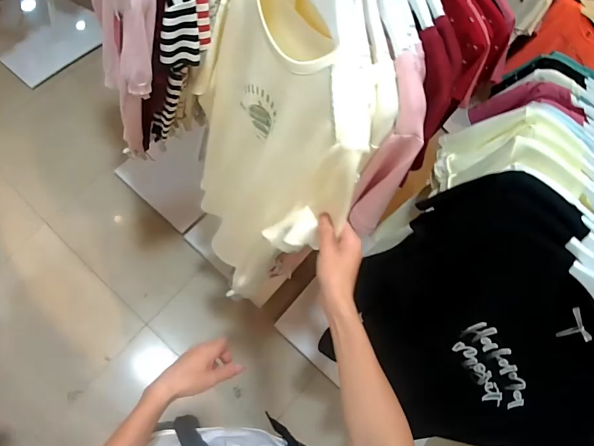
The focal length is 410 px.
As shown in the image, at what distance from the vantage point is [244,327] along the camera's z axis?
1.48 meters

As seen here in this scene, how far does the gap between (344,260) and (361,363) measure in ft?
0.43

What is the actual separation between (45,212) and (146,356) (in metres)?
0.74

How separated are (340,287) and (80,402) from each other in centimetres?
120.5

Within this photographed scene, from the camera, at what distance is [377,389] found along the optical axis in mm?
442

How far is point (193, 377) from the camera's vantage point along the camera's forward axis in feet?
1.54

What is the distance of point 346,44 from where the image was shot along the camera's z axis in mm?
439

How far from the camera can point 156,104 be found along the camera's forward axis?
0.72m

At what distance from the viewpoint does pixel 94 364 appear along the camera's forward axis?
4.150 feet

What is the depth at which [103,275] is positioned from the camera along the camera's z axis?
144.3 centimetres

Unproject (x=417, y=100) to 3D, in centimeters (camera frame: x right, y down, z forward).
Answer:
(16.2, -16.1, 49.8)

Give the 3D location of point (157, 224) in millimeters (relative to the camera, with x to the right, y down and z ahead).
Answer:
(-561, 1, 1568)

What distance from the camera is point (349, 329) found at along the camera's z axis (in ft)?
1.57

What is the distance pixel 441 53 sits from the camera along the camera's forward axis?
0.57 metres

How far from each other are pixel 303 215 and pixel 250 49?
0.30 metres

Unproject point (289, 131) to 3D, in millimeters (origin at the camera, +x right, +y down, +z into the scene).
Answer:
(-8, -128, 561)
